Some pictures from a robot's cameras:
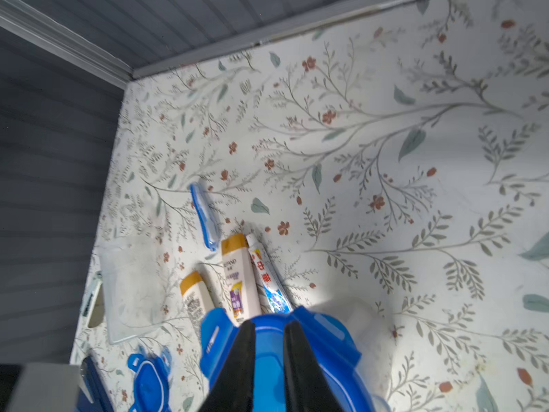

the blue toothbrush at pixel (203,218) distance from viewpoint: 0.339 meters
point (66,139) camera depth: 0.529 meters
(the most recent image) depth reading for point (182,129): 0.416 meters
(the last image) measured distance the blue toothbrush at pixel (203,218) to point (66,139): 0.454 meters
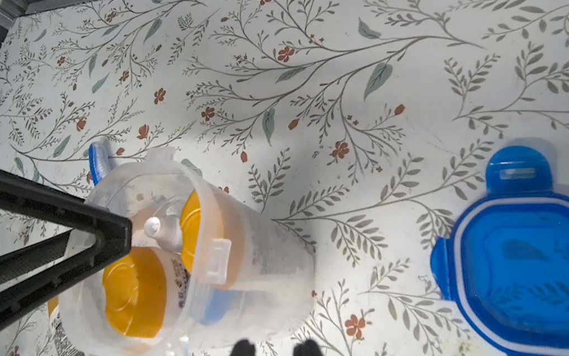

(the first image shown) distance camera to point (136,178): 0.484 meters
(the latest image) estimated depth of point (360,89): 0.296 meters
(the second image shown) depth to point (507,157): 0.230 meters
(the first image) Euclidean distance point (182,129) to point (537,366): 0.490 meters
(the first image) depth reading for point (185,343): 0.351 meters
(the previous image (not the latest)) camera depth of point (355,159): 0.247 meters
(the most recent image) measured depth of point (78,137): 0.430 meters
